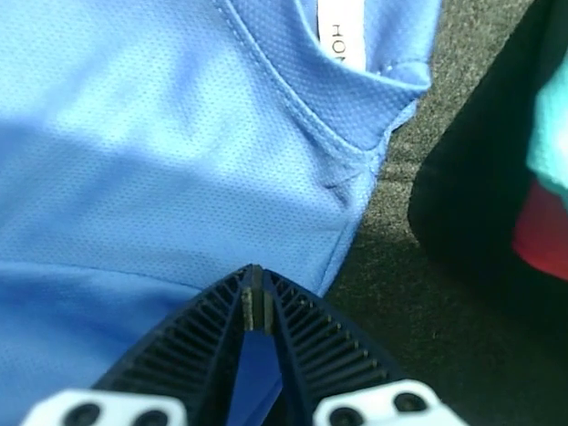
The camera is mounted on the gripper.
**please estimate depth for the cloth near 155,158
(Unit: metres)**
0.124 m

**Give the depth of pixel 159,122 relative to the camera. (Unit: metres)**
0.125 m

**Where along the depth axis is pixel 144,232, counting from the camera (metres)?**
0.131 m

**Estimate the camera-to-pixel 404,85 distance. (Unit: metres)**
0.114 m

